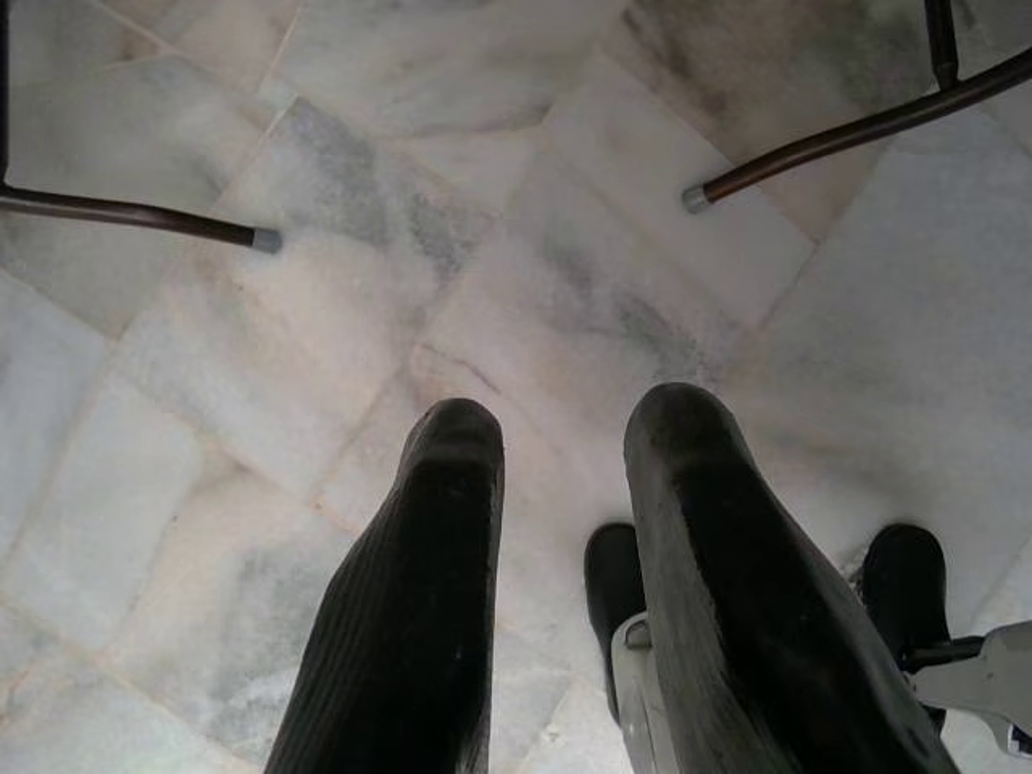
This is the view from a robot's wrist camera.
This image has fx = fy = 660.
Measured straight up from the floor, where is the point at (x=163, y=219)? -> 8.2 centimeters.
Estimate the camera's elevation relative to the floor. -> 63.5 centimeters.
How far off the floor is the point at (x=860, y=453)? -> 0.0 centimeters.
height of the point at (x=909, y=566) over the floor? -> 1.8 centimeters.
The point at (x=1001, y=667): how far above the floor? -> 17.9 centimeters.
